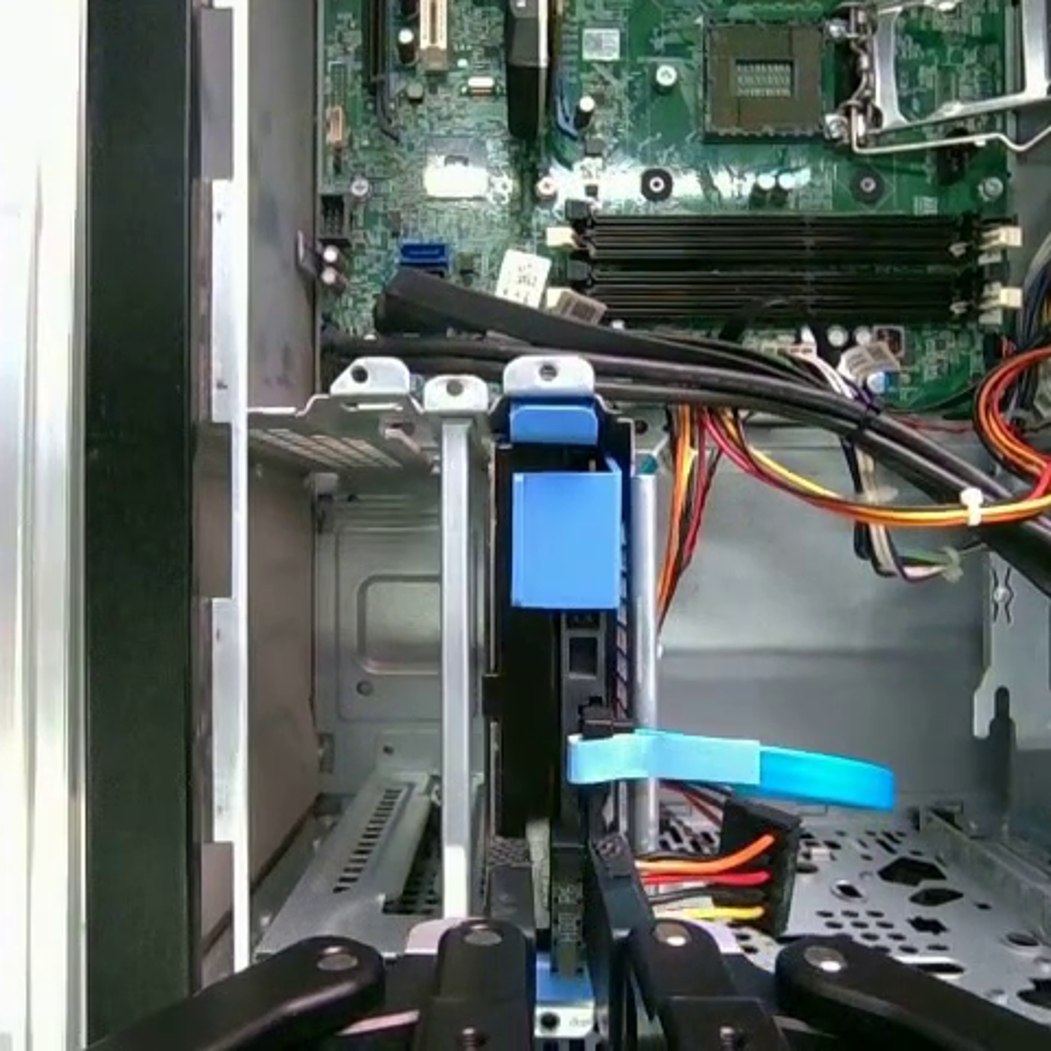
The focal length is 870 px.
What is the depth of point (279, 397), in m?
0.27
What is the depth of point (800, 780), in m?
0.16
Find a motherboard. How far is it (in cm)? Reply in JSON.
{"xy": [686, 187], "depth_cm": 30.6}
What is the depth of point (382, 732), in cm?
31.9
